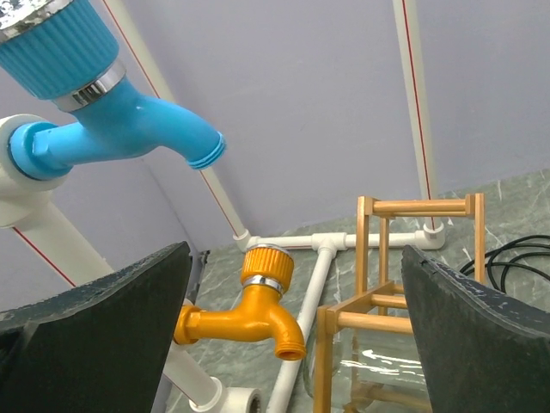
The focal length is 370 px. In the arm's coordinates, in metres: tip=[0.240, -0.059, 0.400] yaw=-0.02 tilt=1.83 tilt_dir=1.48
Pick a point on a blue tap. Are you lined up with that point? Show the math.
Blue tap: pixel (46, 38)
Going straight down, the gripper lands: below the picture
Offset right in the picture ≈ -0.056 m
Offset up in the picture ≈ 0.015 m
Picture right, in the arm's axes = (cos(yaw), sin(yaw)) = (cos(-0.02), sin(-0.02)) = (1.000, -0.020)
Picture up, in the arm's axes = (-sin(yaw), cos(yaw)) = (0.020, 1.000)
Move = offset right · picture right + offset up · picture up = -0.056 · (1.000, -0.020) + 0.015 · (0.020, 1.000) = (-0.056, 0.016) m
Target = tip + move = (0.240, -0.059) + (-0.056, 0.016) = (0.184, -0.043) m
Distance to move = √((-0.056)² + 0.016²) = 0.058 m
Lined up (within 0.02 m)? 0.058 ≥ 0.02, so no
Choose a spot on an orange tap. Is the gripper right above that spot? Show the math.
Orange tap: pixel (259, 320)
Going straight down, the gripper lands: below the picture
Offset right in the picture ≈ -0.053 m
Offset up in the picture ≈ 0.047 m
Picture right, in the arm's axes = (cos(yaw), sin(yaw)) = (cos(-0.02), sin(-0.02)) = (1.000, -0.020)
Picture up, in the arm's axes = (-sin(yaw), cos(yaw)) = (0.020, 1.000)
Move = offset right · picture right + offset up · picture up = -0.053 · (1.000, -0.020) + 0.047 · (0.020, 1.000) = (-0.052, 0.048) m
Target = tip + move = (0.240, -0.059) + (-0.052, 0.048) = (0.188, -0.011) m
Distance to move = √((-0.052)² + 0.048²) = 0.071 m
Lined up (within 0.02 m)? 0.071 ≥ 0.02, so no
